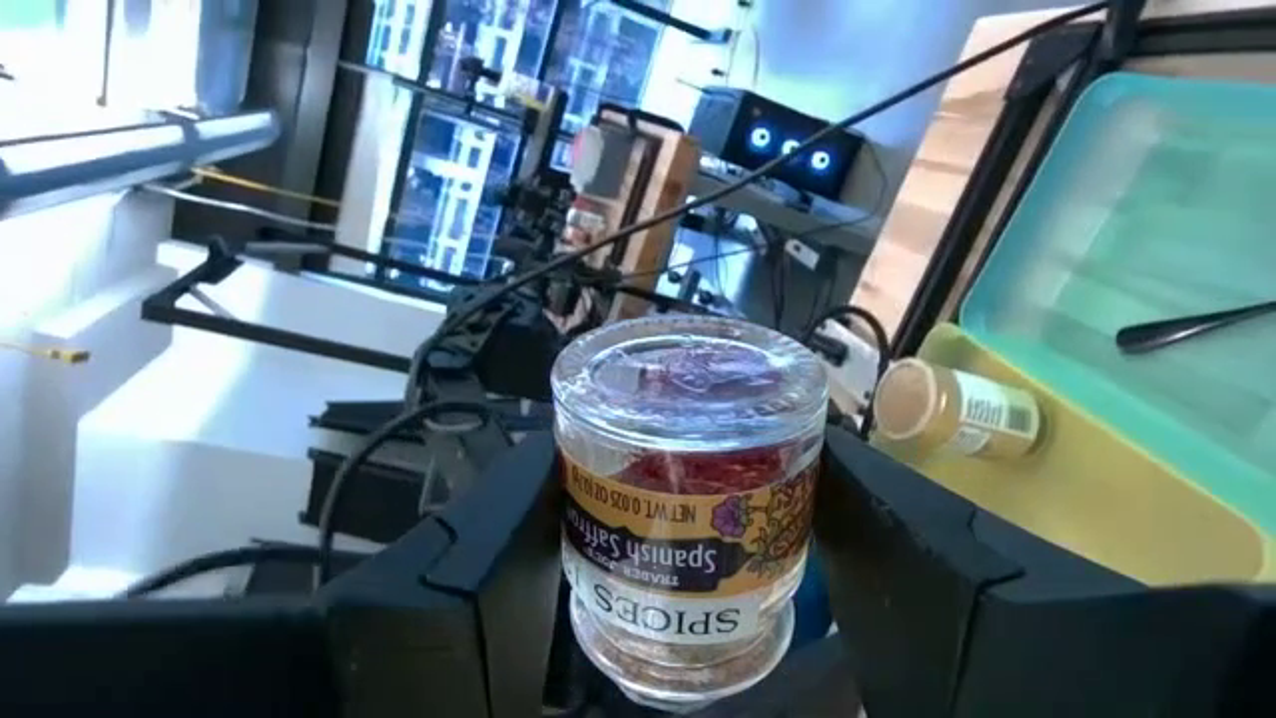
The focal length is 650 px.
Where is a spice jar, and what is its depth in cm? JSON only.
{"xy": [946, 409], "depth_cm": 42.6}
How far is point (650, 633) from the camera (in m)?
0.089
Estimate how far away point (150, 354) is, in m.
3.751
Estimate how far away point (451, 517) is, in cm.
7.5
